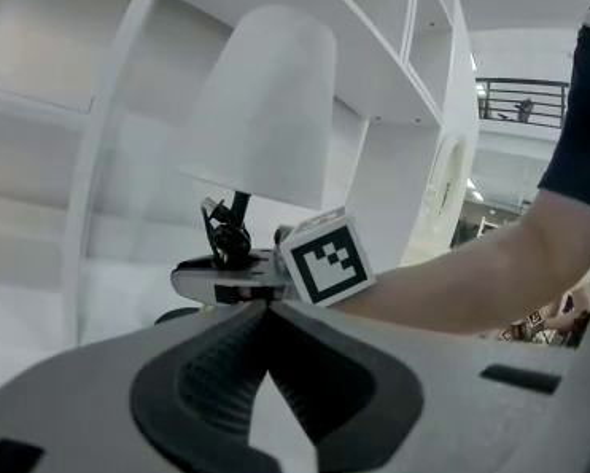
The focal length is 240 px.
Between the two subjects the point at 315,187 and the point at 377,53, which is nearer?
the point at 315,187

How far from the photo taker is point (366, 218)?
73.3 cm

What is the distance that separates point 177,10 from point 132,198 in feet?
1.190

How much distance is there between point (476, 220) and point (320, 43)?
622.4 centimetres

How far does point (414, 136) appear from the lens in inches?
24.50

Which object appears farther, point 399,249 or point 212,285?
point 399,249

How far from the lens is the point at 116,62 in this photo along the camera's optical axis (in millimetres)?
124

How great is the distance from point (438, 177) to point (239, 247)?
52.97 inches

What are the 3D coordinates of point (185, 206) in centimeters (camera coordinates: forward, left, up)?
(44.8, 21.9, 5.6)

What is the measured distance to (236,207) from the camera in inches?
9.50

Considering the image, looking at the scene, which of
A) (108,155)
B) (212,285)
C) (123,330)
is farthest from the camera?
(108,155)

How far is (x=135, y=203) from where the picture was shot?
1.254ft

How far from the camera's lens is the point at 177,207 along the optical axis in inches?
17.23

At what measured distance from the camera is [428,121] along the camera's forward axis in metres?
0.568

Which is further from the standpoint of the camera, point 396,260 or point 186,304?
point 396,260

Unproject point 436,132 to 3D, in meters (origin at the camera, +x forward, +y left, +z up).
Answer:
(0.577, -0.396, 0.268)

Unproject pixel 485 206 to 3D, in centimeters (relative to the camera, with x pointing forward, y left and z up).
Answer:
(473.8, -432.4, 51.3)

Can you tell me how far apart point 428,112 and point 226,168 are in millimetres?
577

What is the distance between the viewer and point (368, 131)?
2.386 ft

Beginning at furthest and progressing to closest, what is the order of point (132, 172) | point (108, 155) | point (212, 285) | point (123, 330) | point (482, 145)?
point (482, 145) > point (132, 172) > point (108, 155) > point (123, 330) > point (212, 285)

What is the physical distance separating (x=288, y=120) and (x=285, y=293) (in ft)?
0.472

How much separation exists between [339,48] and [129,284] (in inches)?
21.70

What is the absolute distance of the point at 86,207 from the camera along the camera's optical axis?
0.159 meters
